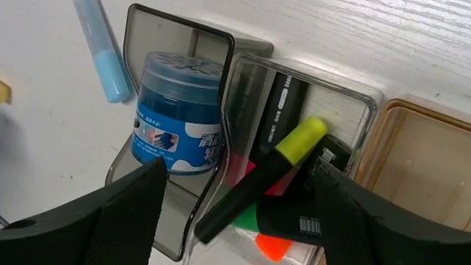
<question>What's the straight-line gap from fingertip to the yellow cap seen at (305, 136), in cm?</question>
<answer>7.2 centimetres</answer>
